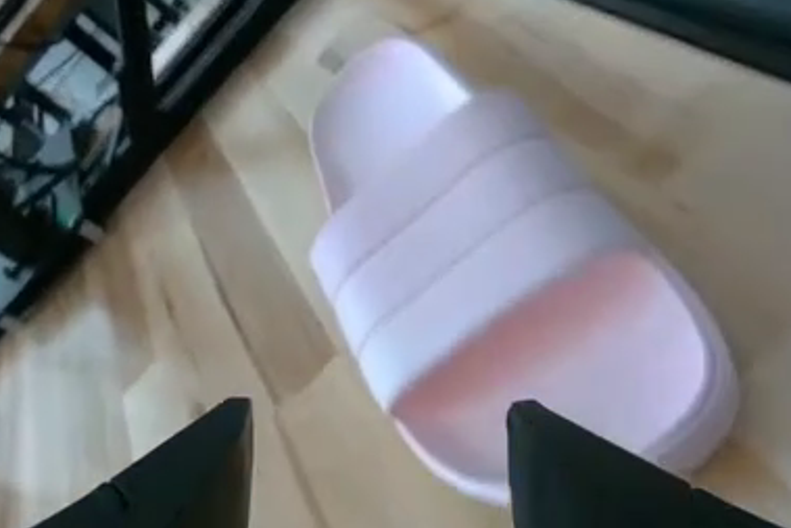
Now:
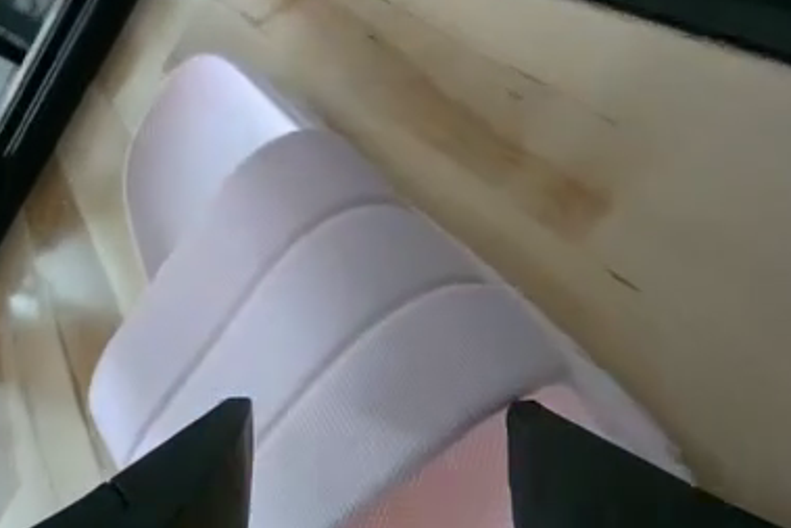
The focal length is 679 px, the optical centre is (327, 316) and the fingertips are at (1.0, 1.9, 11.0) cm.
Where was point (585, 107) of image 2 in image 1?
[668, 103]
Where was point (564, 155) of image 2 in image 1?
[650, 131]
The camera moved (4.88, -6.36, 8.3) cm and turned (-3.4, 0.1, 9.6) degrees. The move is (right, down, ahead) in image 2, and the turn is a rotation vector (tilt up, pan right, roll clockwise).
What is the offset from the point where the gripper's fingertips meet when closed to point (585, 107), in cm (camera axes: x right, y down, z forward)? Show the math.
In image 1: (668, 103)
Lens distortion: small
With the camera's turn undone = (668, 103) rotated by (3.4, -0.1, -9.6) degrees = (630, 3)
Shift in y = 3 - 107 = -104 px
Pixels from centre = 3 - 316 = -313 px
Depth = (focal length · move down - pixels from centre · move ahead) / shift = (679 · (-6.36) - (-313) · 8.3) / (-104) = (-4318.44 - (-2597.9)) / (-104) = -1720.54 / (-104) = 16.5 cm
Right of the camera = (x - centre x) · depth / focal length = (585 - 327) · 16.5 / 679 = 6.3 cm
Down from the camera = (y - centre y) · depth / focal length = (107 - 316) · 16.5 / 679 = -5.1 cm
Offset = (right, down, depth) - fingertips = (6.3, -5.1, 16.5) - (1.0, 1.9, 11.0) = (5.3, -7.0, 5.5) cm
Between the fingers? no
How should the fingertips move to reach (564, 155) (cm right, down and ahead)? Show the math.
In image 1: (650, 131)
Lens distortion: small
With the camera's turn undone = (650, 131) rotated by (3.4, -0.1, -9.6) degrees = (616, 35)
Shift in y = 35 - 155 = -120 px
Pixels from centre = 35 - 316 = -281 px
Depth = (focal length · move down - pixels from centre · move ahead) / shift = (679 · (-6.36) - (-281) · 8.3) / (-120) = (-4318.44 - (-2332.3)) / (-120) = -1986.14 / (-120) = 16.6 cm
Right of the camera = (x - centre x) · depth / focal length = (564 - 327) · 16.6 / 679 = 5.8 cm
Down from the camera = (y - centre y) · depth / focal length = (155 - 316) · 16.6 / 679 = -3.9 cm
Offset = (right, down, depth) - fingertips = (5.8, -3.9, 16.6) - (1.0, 1.9, 11.0) = (4.8, -5.8, 5.6) cm
Between the fingers? no
